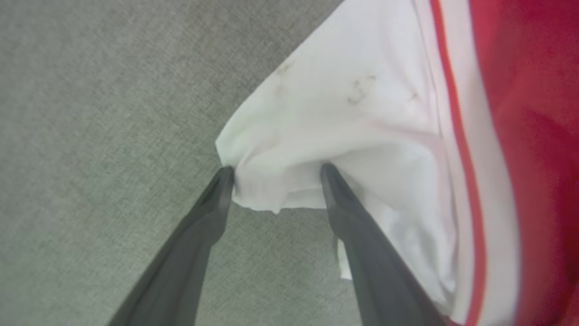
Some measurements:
### Let me know the depth of the spot at (x=273, y=33). (Unit: centimeters)
approx. 8.8 centimetres

### distance from the spot at (x=273, y=33) to the white sleeve at pixel (x=353, y=113)? (Unit: centimeters)
approx. 4.8 centimetres

### what is distance of the white sleeve at pixel (x=353, y=113) to the camera
(Unit: centimeters)
approx. 10.0 centimetres

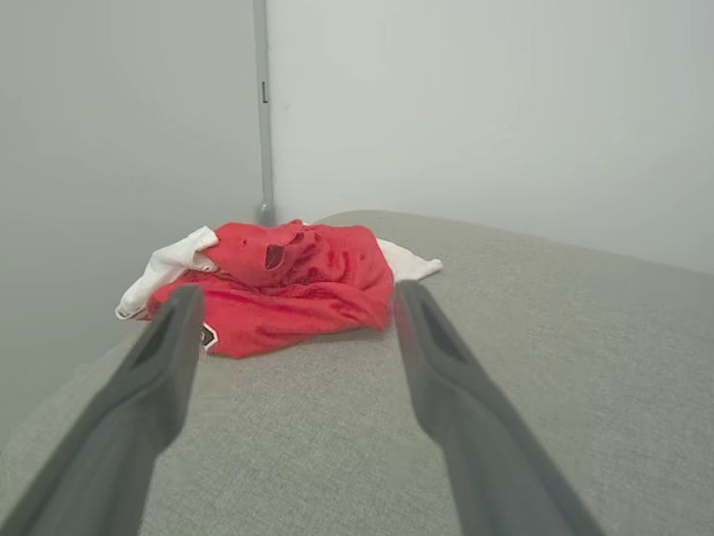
### Let me know the depth of the spot at (x=678, y=330). (Unit: centimeters)
approx. 37.4 centimetres

### distance from the spot at (x=128, y=273) to the spot at (x=235, y=305)? (Unit: centimeters)
approx. 42.6 centimetres

### what is distance of the spot at (x=235, y=305) to the camera
(Unit: centimeters)
approx. 34.9 centimetres

